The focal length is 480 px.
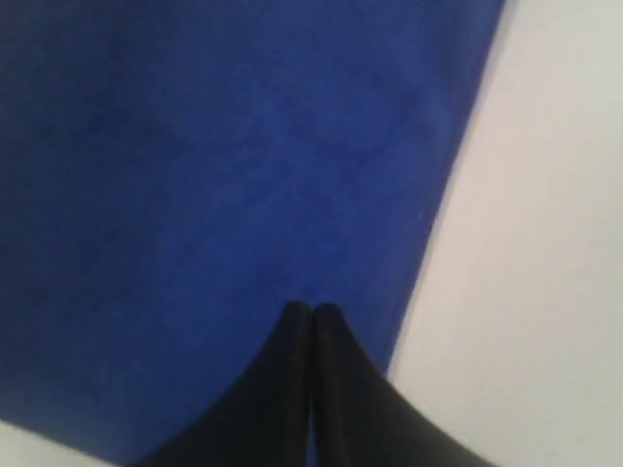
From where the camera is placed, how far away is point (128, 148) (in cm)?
22.6

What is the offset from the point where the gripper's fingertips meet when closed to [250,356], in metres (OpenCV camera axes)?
(-0.027, 0.035, 0.103)

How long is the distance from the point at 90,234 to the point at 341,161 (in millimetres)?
122

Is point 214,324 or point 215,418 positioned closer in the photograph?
point 215,418

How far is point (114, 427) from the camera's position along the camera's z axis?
22.5cm

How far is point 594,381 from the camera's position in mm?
223

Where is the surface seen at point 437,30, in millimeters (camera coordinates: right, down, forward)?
(60, -86, 227)

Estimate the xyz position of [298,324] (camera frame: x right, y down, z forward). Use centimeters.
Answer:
(-0.3, 2.4, 10.2)

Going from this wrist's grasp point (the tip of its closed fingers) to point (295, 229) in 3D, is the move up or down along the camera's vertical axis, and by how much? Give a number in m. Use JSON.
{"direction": "up", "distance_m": 0.025}

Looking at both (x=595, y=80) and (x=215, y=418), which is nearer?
(x=215, y=418)

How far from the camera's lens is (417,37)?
226mm

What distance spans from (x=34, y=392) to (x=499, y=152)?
0.247 metres

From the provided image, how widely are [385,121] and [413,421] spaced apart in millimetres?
171

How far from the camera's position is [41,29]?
234 millimetres

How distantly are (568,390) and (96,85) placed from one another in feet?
0.862

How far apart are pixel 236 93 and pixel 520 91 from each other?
0.136m

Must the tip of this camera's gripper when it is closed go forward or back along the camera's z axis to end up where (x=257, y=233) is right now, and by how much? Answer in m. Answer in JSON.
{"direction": "forward", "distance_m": 0.100}

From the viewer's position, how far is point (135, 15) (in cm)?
23.0

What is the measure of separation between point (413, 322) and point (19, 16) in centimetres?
24.1

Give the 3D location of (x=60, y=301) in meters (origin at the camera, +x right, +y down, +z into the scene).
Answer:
(-0.117, 0.041, 0.226)

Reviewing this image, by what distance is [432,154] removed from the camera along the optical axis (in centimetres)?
22.0

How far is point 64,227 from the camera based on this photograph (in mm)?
226

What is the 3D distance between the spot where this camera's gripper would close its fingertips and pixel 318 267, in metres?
0.101

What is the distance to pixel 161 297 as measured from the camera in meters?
0.223

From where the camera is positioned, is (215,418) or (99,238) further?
(99,238)
